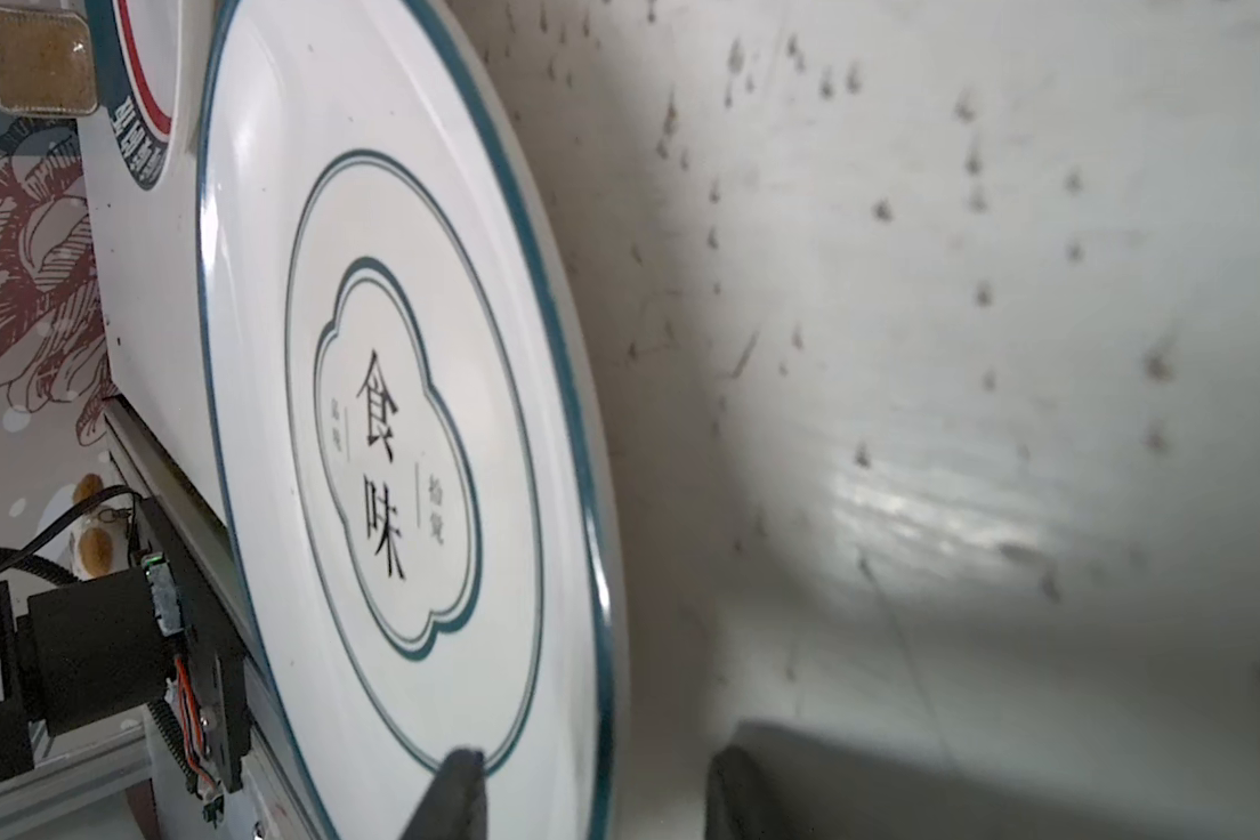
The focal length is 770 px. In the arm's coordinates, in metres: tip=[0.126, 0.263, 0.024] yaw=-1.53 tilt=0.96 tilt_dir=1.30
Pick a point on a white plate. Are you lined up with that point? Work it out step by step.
White plate: at (405, 412)
Spot straight below the gripper: (597, 789)
Error right in the image ≈ -0.069 m
Error up in the image ≈ 0.028 m
Image right, in the arm's axes = (cos(yaw), sin(yaw)) = (cos(-1.53), sin(-1.53)) = (0.041, -0.999)
Image up, in the arm's axes = (-sin(yaw), cos(yaw)) = (0.999, 0.041)
Move = error right × image right + error up × image up = -0.069 × (0.041, -0.999) + 0.028 × (0.999, 0.041) = (0.025, 0.070) m
New position = tip + move = (0.126, 0.263) + (0.025, 0.070) = (0.151, 0.333) m
Length of the move = √(0.025² + 0.070²) = 0.074 m
Lined up (within 0.02 m)? 0.074 ≥ 0.02, so no
